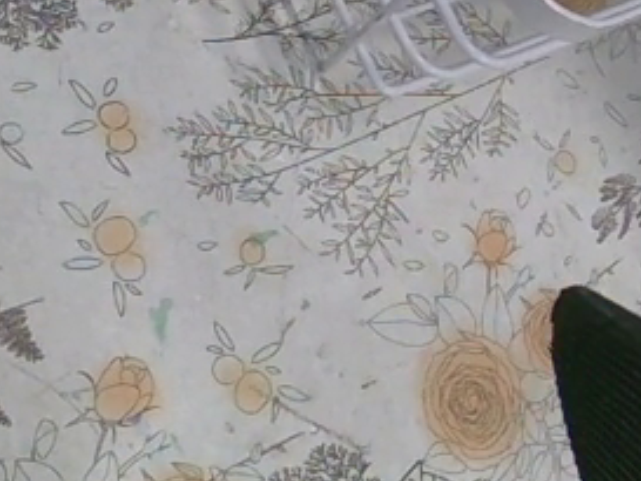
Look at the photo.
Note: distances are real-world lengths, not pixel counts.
- Could you work out the distance between pixel (616,202) and pixel (494,371)? A rough figure will do.
- 3 inches
- Where along the depth axis is pixel (116,198), counting from the camera? A rough figure will do.
- 12 inches
- How much distance separates the camera from pixel (167,444)? A rough figure will do.
- 11 inches
